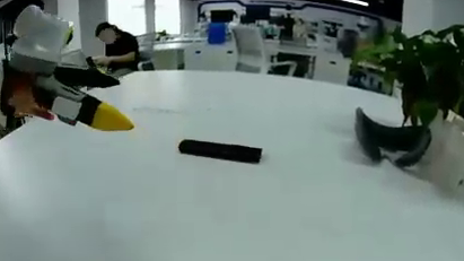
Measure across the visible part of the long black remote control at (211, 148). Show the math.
Physical span ≈ 15.5 cm
Endpoints: (178, 144), (260, 156)
Span in the image = sqrt((260 - 178)^2 + (156 - 144)^2) = 83 px
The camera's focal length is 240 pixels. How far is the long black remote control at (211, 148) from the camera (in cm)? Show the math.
Distance = focal length * physical span / span in the image = 240 * 15.5 / 83 = 44.8 cm
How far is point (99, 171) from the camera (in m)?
0.38
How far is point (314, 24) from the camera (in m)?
4.30
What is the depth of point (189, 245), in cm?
25.8
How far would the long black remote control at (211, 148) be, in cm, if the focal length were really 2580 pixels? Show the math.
Distance = focal length * physical span / span in the image = 2580 * 15.5 / 83 = 481.8 cm
